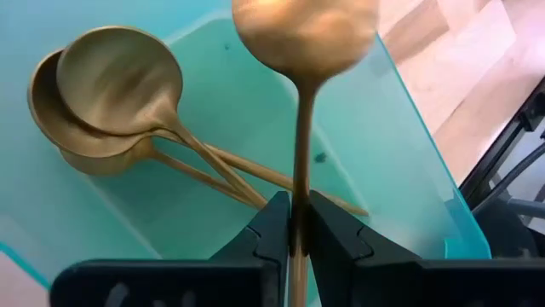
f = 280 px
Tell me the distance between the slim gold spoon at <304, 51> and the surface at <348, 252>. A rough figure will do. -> around 5 centimeters
